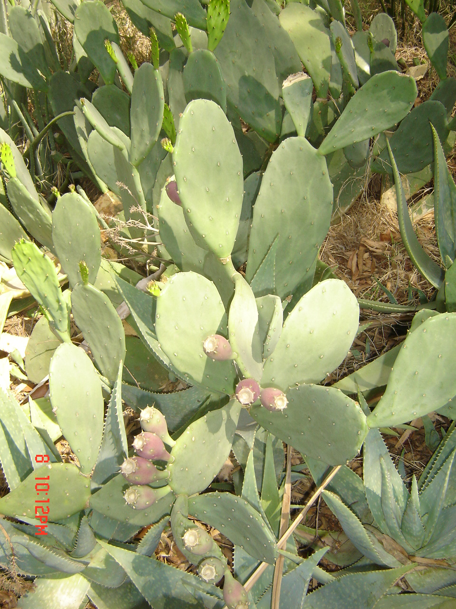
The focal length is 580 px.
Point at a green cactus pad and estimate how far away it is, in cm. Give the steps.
Pixel: (292, 214)
Opposite edges: (277, 295), (304, 139)
Apparent size = √((304 − 277)² + (295 − 139)²) = 158 px
True size ≈ 28.0 cm
Distance = focal length × true size ÷ apparent size = 580 × 28.0 ÷ 158 = 102.8 cm
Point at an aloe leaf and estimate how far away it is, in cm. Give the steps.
Pixel: (410, 234)
Opposite edges: (386, 141), (434, 287)
Apparent size = √((434 − 386)² + (287 − 141)²) = 154 px
True size ≈ 29.4 cm
Distance = focal length × true size ÷ apparent size = 580 × 29.4 ÷ 154 = 110.7 cm
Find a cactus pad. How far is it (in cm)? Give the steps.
Pixel: (209, 176)
Opposite edges: (201, 99), (220, 258)
Apparent size = √((220 − 201)² + (258 − 99)²) = 160 px
True size ≈ 25.2 cm
Distance = focal length × true size ÷ apparent size = 580 × 25.2 ÷ 160 = 91.3 cm
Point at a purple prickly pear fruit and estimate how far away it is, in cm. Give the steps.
Pixel: (141, 471)
Opposite edges: (120, 466), (168, 476)
Apparent size = √((168 − 120)² + (476 − 466)²) = 49 px
True size ≈ 7.0 cm
Distance = focal length × true size ÷ apparent size = 580 × 7.0 ÷ 49 = 82.9 cm
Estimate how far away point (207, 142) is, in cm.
91.4
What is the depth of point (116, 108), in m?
1.32
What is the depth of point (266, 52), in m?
1.16
